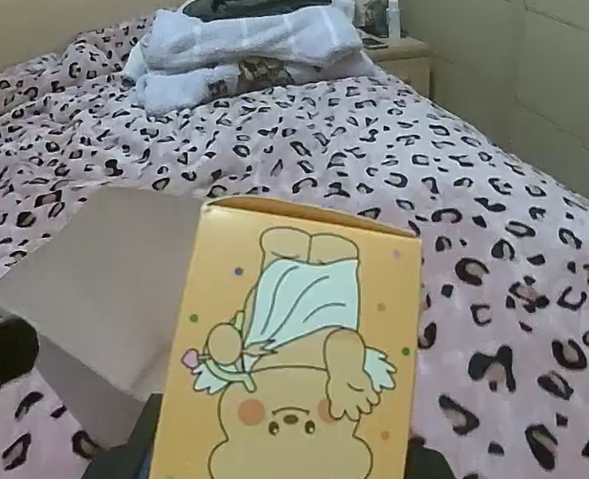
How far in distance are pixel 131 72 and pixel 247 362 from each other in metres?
1.133

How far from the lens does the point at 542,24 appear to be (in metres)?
1.113

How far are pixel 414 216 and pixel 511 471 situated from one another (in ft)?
1.015

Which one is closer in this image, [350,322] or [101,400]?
[350,322]

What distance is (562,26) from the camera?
3.438 ft

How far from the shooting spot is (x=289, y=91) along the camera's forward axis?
37.99 inches

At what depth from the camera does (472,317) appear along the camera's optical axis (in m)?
0.409

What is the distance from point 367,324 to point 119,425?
0.650 feet

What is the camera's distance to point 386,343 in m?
0.087

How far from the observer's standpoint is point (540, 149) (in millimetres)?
1276

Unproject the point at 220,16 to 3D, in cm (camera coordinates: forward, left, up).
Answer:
(93.1, 14.6, 46.2)

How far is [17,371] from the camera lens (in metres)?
0.127

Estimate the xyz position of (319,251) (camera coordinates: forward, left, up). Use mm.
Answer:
(93, -5, -2)

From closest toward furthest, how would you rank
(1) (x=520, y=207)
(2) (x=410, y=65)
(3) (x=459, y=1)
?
(1) (x=520, y=207)
(3) (x=459, y=1)
(2) (x=410, y=65)

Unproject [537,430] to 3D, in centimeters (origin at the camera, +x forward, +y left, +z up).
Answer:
(32.2, -18.9, -14.2)

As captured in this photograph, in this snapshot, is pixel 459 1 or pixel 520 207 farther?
pixel 459 1

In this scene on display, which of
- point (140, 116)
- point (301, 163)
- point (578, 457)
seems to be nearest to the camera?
point (578, 457)

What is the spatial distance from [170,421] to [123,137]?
0.851 metres

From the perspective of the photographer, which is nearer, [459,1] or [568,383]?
[568,383]

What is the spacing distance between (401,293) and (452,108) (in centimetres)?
170.9

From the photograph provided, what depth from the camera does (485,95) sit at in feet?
4.746

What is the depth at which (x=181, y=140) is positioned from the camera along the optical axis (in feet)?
2.685

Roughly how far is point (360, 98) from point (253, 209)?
2.772 feet
